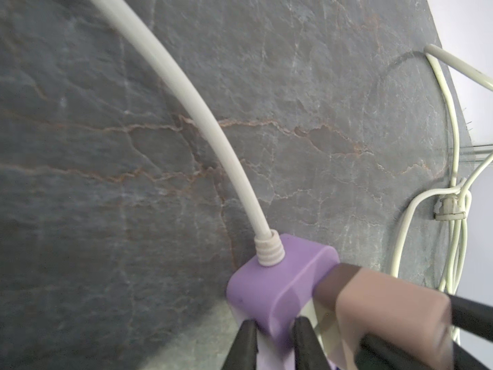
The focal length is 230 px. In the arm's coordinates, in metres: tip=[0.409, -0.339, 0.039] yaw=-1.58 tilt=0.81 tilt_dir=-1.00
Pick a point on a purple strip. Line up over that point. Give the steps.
Purple strip: pixel (275, 284)
Spot straight below the gripper: (268, 334)
Gap right in the image ≈ 0.004 m
Gap up in the image ≈ 0.019 m
Image right, in the arm's axes = (cos(yaw), sin(yaw)) = (cos(-1.58), sin(-1.58)) = (-0.009, -1.000)
Image up, in the arm's axes = (-sin(yaw), cos(yaw)) = (1.000, -0.009)
Move = gap right * image right + gap up * image up = 0.004 * (-0.009, -1.000) + 0.019 * (1.000, -0.009) = (0.019, -0.004) m
Target = tip + move = (0.409, -0.339) + (0.019, -0.004) = (0.428, -0.343) m
Length of the move = sqrt(0.019^2 + (-0.004)^2) = 0.019 m
Lined up to begin with (within 0.02 m)? 0.019 < 0.02, so yes
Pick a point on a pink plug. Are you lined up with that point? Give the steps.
Pink plug: pixel (392, 308)
Spot straight below the gripper: (268, 334)
Gap right in the image ≈ 0.024 m
Gap up in the image ≈ 0.017 m
Image right, in the arm's axes = (cos(yaw), sin(yaw)) = (cos(-1.58), sin(-1.58)) = (-0.009, -1.000)
Image up, in the arm's axes = (-sin(yaw), cos(yaw)) = (1.000, -0.009)
Move = gap right * image right + gap up * image up = 0.024 * (-0.009, -1.000) + 0.017 * (1.000, -0.009) = (0.017, -0.024) m
Target = tip + move = (0.409, -0.339) + (0.017, -0.024) = (0.426, -0.363) m
Length of the move = sqrt(0.017^2 + (-0.024)^2) = 0.029 m
Lined up (within 0.02 m)? 0.029 >= 0.02, so no
